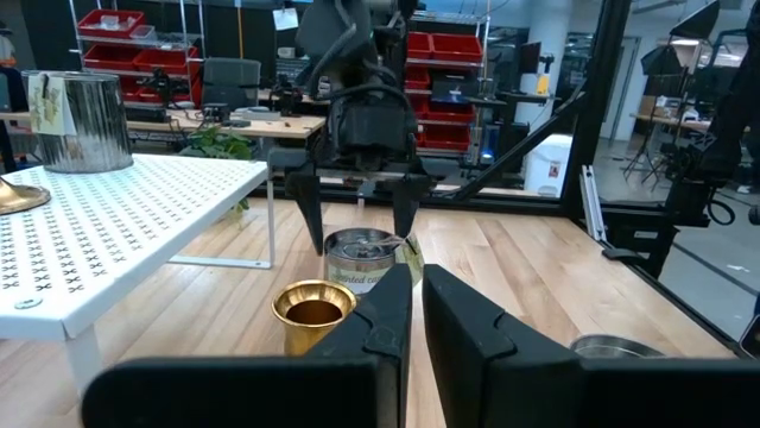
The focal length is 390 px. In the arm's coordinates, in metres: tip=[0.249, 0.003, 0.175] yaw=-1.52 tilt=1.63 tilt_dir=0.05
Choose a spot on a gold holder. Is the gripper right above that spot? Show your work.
Gold holder: pixel (21, 196)
Where the gripper would land: below the picture
Error right in the picture ≈ -0.281 m
Error up in the picture ≈ 0.180 m
Picture right, in the arm's axes = (cos(yaw), sin(yaw)) = (cos(-1.52), sin(-1.52)) = (0.051, -0.999)
Picture up, in the arm's axes = (-sin(yaw), cos(yaw)) = (0.999, 0.051)
Move = error right × picture right + error up × picture up = -0.281 × (0.051, -0.999) + 0.180 × (0.999, 0.051) = (0.165, 0.290) m
Goal = tip + move = (0.249, 0.003) + (0.165, 0.290) = (0.414, 0.293) m
Length of the move = √(0.165² + 0.290²) = 0.334 m
Lined up (within 0.02 m)? 0.334 ≥ 0.02, so no
